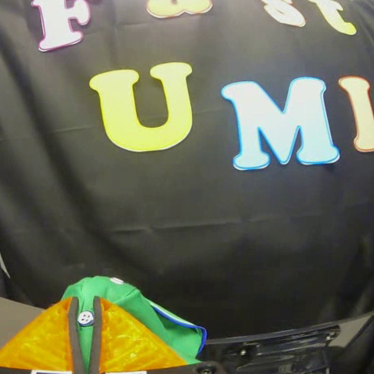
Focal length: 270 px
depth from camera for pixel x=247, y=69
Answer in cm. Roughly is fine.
The camera is 77cm from pixel x=247, y=69.

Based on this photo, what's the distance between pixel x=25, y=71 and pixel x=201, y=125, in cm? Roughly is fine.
I'd say 63cm.

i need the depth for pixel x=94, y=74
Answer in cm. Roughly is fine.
It's 76cm away.

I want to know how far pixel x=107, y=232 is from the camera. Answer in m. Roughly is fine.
0.86m from the camera.

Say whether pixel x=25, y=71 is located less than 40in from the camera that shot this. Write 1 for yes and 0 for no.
1

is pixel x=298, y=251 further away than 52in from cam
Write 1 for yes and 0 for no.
0

